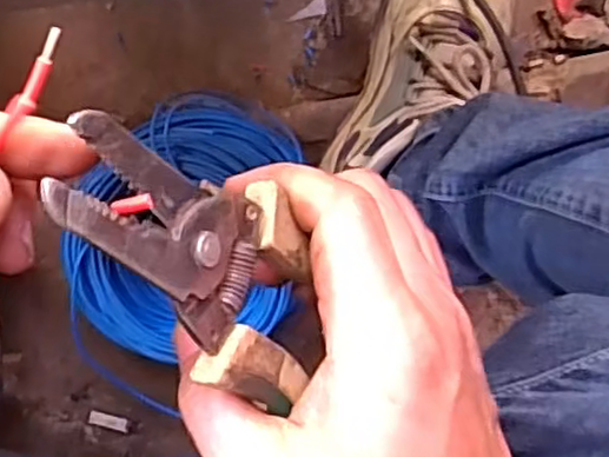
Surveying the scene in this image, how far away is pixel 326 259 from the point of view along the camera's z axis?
0.223 m

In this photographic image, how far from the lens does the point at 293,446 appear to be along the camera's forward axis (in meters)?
0.223

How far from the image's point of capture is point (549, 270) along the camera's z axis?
446 millimetres

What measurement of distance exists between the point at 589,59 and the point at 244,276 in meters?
0.611

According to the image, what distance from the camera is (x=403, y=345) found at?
0.718 ft

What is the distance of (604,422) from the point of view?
0.281m

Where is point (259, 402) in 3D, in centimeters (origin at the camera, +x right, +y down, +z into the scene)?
(-1.4, 4.9, 23.3)

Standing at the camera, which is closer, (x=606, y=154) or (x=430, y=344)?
(x=430, y=344)

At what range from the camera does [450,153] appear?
1.610ft

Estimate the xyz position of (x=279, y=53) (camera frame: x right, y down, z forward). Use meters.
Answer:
(-0.024, -0.164, 0.731)

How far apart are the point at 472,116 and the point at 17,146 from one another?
370mm

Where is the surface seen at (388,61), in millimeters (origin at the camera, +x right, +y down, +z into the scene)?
(64, -133, 628)

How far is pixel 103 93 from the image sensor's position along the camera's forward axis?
28.25 inches

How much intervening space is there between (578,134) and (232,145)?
28.1cm

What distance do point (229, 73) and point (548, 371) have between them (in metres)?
0.487

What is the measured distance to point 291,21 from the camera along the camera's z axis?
0.726m

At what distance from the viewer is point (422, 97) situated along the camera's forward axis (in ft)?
1.902

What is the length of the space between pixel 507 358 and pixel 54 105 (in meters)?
0.515

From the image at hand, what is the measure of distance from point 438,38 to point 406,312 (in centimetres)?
41.8
